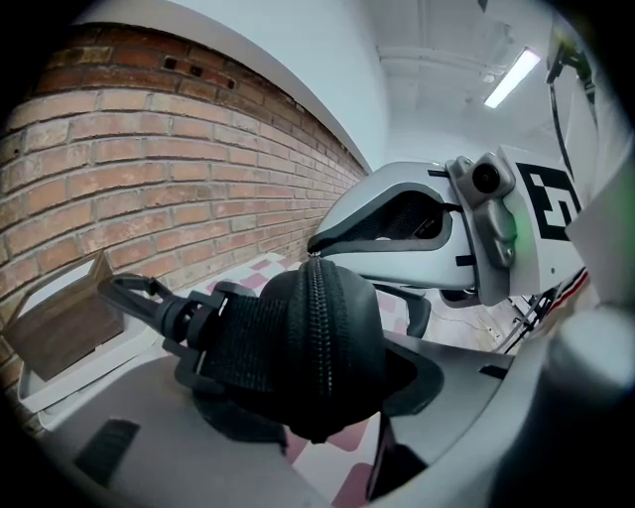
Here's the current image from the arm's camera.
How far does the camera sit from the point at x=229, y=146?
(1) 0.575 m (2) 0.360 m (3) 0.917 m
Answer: (2)
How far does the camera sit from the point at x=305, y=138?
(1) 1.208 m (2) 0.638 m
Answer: (2)
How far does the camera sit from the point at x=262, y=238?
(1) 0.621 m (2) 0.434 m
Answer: (1)
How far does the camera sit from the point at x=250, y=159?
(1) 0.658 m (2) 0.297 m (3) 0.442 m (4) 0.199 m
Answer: (3)
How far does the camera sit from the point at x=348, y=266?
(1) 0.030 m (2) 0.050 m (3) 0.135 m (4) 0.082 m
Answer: (4)
